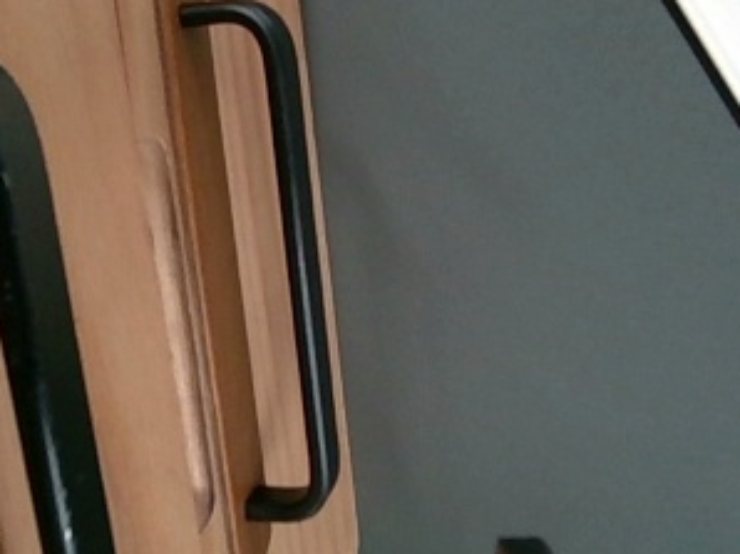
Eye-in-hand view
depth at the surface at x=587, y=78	38 cm.
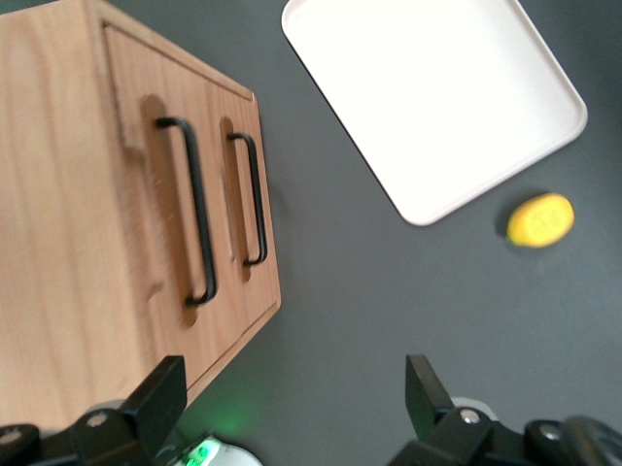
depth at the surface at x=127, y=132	29 cm.
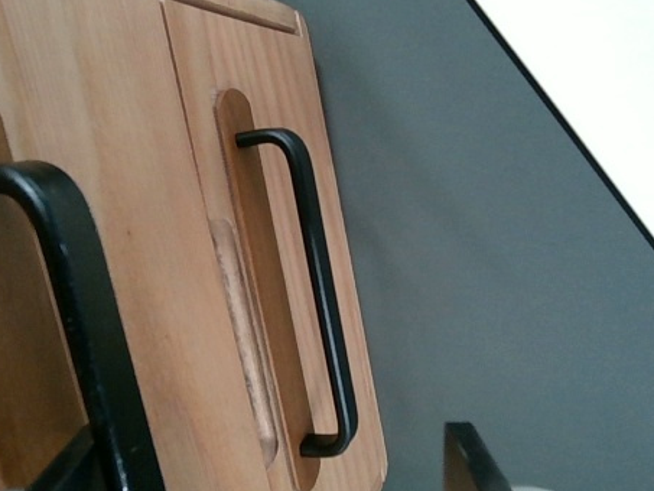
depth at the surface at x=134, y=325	19 cm.
